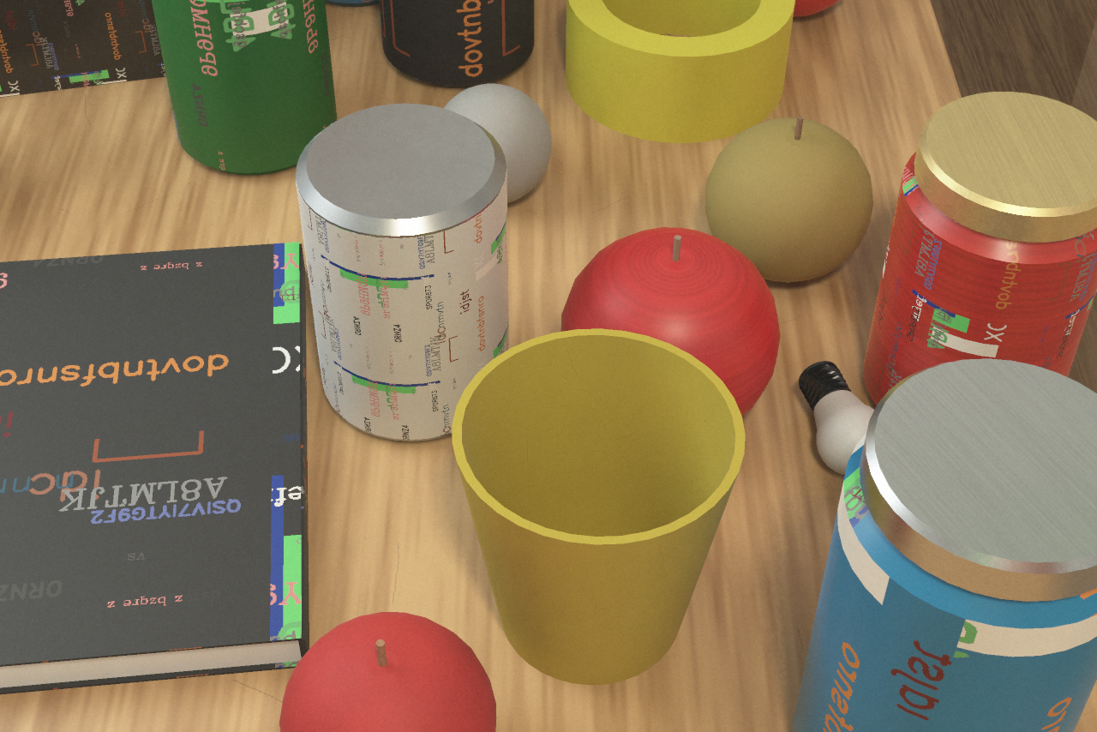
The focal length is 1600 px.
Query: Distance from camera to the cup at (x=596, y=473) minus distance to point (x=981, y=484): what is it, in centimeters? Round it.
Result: 15 centimetres
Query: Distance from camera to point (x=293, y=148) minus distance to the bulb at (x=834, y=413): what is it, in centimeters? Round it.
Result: 13 centimetres
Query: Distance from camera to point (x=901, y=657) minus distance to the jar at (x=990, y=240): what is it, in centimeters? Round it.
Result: -11 centimetres
